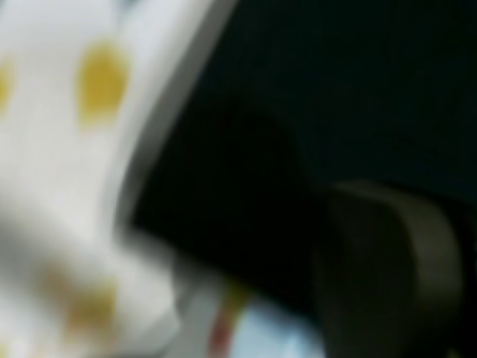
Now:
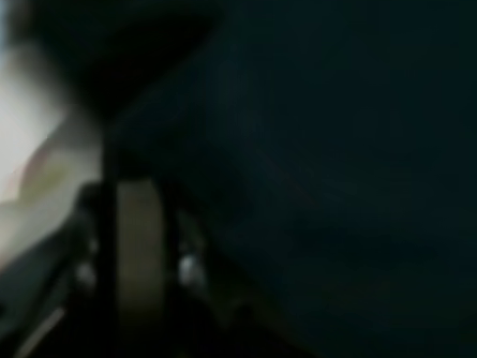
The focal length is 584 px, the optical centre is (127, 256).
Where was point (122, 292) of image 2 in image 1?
moved
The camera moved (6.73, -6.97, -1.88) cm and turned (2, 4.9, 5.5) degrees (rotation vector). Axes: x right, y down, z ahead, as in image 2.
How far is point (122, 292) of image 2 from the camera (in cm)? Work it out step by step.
Match in image 1: it moved, so can't triangulate
Estimated depth ≈ 10.0 cm
